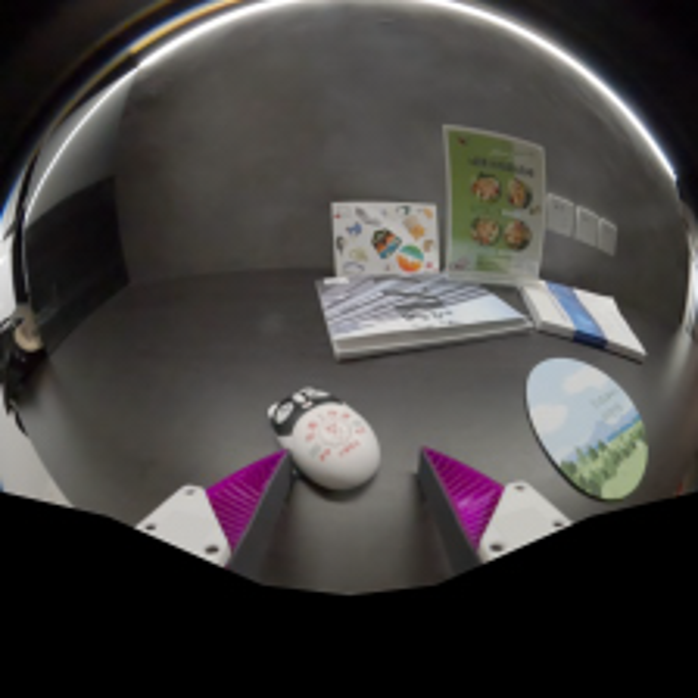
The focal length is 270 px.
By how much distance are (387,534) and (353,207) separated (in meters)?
0.51

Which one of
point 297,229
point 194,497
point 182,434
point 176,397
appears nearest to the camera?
point 194,497

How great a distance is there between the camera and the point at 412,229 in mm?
495

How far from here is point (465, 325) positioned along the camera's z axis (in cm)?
33.1

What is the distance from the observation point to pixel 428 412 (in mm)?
241

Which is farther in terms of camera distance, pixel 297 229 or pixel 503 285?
pixel 297 229

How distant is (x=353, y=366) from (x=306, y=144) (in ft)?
1.53

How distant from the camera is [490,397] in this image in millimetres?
252

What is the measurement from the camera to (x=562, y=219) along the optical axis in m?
0.43

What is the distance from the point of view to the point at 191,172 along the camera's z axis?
472 millimetres

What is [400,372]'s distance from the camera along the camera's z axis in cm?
29.1

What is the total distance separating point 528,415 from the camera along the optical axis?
0.22 metres

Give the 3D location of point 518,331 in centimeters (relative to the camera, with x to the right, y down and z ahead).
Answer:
(25.2, -2.4, 35.0)

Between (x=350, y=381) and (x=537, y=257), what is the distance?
1.541 ft

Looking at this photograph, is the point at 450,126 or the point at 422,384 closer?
the point at 422,384

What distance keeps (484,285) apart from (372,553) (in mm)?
510

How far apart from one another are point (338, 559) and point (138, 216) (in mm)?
891

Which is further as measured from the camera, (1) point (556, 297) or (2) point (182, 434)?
(1) point (556, 297)

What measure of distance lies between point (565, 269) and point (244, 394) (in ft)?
2.40

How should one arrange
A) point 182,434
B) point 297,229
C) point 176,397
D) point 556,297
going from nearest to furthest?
point 182,434, point 176,397, point 556,297, point 297,229

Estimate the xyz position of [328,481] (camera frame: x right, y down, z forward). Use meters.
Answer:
(-0.014, 0.090, 0.170)

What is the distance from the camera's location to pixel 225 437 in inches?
8.57

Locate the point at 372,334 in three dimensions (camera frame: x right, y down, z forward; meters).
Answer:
(0.026, -0.015, 0.308)
